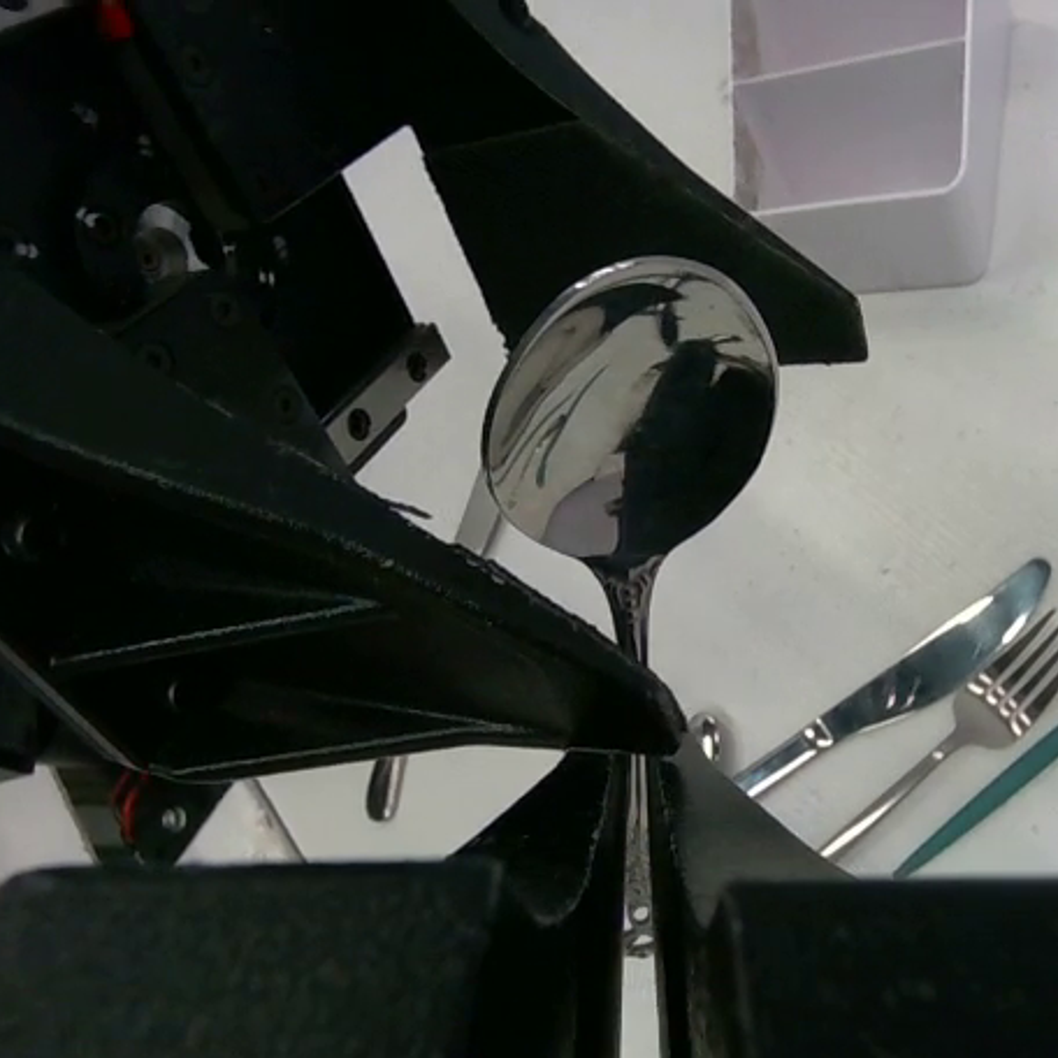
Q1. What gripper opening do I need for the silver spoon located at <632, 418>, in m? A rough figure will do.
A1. 0.04 meters.

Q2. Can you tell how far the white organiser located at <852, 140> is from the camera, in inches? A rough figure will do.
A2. 15 inches.

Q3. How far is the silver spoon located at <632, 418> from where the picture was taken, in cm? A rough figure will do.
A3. 13 centimeters.

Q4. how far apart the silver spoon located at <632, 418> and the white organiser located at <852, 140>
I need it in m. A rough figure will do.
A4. 0.31 meters.

